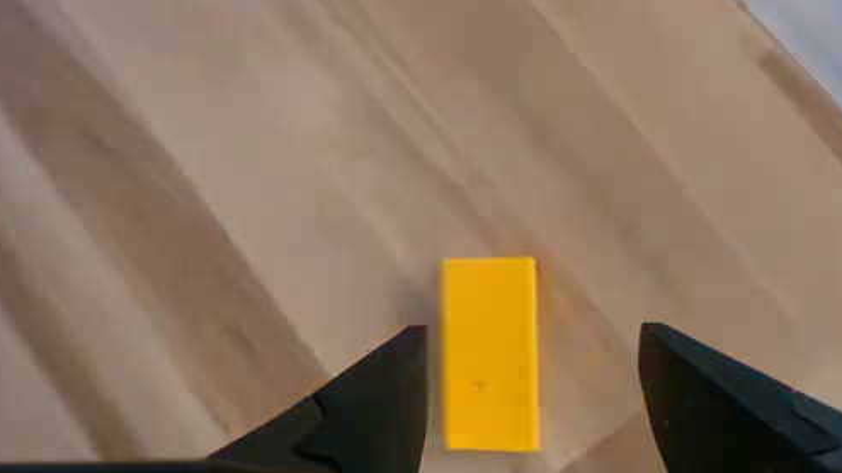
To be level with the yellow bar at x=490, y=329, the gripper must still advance 55 millimetres.
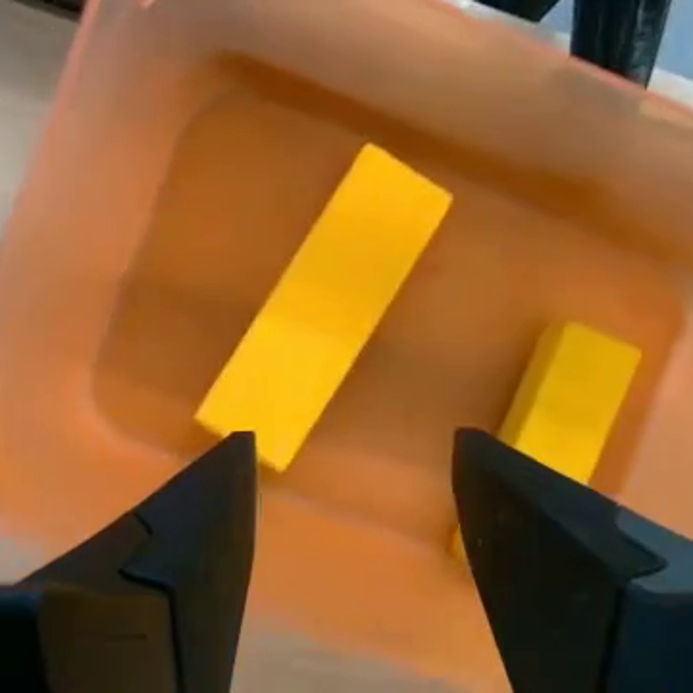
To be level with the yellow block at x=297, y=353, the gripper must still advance 67 millimetres.
